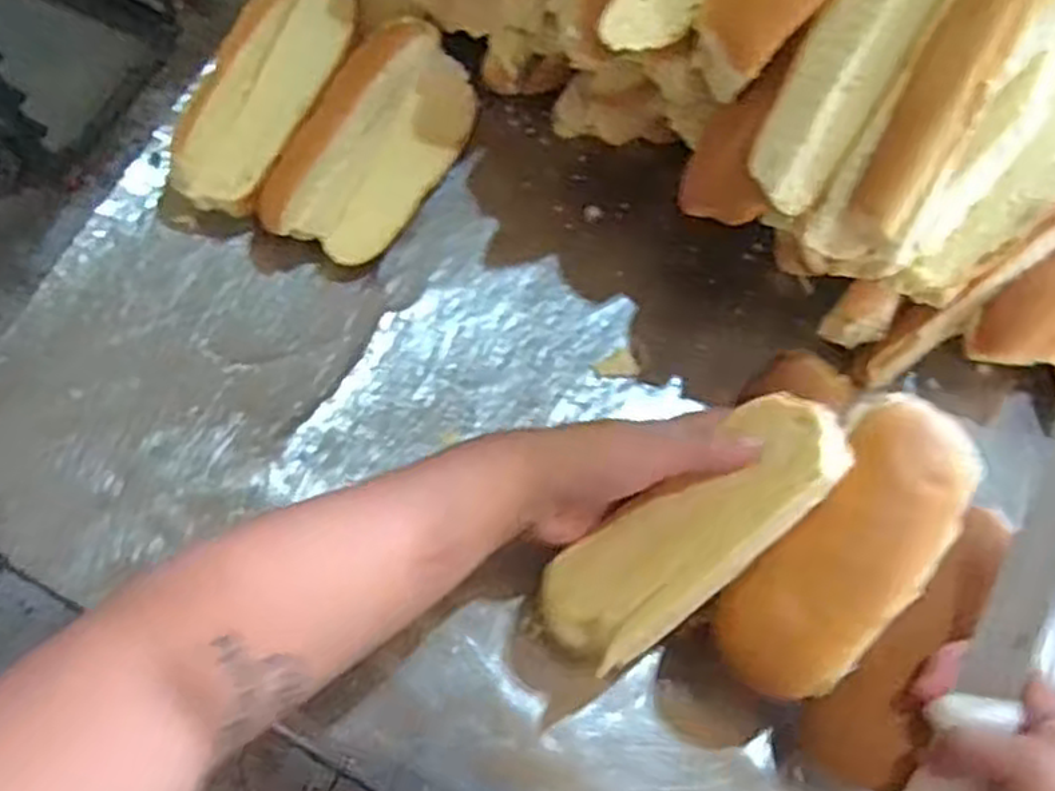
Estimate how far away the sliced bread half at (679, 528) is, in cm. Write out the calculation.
Opposite edges: (556, 642), (834, 413)
Real size: about 16.9 cm
Size in the image = sqrt((834 - 556)^2 + (642 - 413)^2) = 360 px
Focal length: about 900 px
Distance from the camera = focal length * real size / size in the image = 900 * 16.9 / 360 = 42.2 cm
